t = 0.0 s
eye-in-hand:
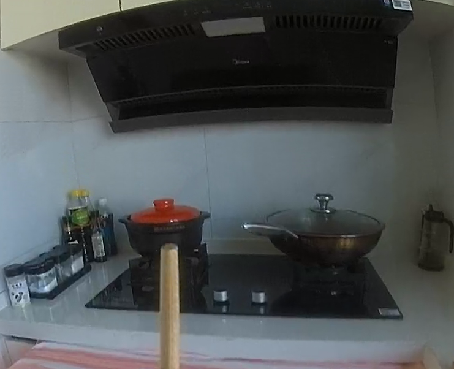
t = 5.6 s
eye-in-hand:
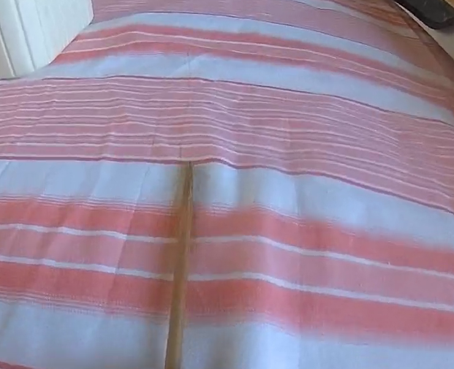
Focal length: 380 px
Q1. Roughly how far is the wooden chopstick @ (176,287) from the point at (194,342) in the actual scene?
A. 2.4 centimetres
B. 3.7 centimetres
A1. A.

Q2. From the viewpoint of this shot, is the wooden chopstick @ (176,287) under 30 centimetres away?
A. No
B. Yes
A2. B.

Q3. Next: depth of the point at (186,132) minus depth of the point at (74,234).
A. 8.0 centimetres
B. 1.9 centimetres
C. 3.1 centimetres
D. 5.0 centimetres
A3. D.

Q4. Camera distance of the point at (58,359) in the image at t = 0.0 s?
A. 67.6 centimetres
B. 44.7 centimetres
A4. A.

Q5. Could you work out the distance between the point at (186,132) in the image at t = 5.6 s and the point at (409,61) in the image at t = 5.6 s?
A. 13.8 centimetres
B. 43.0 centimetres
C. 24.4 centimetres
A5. C.

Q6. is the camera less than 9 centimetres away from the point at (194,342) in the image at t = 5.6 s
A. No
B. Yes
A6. A.

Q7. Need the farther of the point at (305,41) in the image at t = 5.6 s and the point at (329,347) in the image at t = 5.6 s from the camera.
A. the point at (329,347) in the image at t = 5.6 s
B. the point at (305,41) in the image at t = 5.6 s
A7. B.

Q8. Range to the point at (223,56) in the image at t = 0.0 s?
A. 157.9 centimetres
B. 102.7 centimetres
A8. B.

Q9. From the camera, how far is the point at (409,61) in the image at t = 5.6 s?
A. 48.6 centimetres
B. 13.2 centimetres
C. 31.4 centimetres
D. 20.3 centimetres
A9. C.

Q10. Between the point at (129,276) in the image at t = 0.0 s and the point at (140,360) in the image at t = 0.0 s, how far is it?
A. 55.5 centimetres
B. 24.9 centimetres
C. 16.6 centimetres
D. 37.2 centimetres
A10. D.

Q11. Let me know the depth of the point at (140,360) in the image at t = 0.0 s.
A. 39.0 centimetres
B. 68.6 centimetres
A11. B.

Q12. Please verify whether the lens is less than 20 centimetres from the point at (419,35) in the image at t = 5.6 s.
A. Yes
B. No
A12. B.

